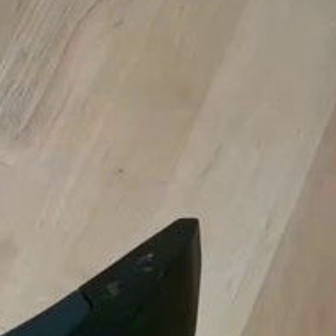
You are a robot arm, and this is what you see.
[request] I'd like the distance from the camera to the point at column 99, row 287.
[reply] That's 3.0 in.
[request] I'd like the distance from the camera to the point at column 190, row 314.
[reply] That's 3.8 in.
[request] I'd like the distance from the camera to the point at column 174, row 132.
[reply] That's 8.4 in.
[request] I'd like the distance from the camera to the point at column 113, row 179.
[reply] That's 8.6 in.
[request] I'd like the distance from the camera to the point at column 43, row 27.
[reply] That's 9.7 in.
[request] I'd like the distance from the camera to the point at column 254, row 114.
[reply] That's 8.0 in.
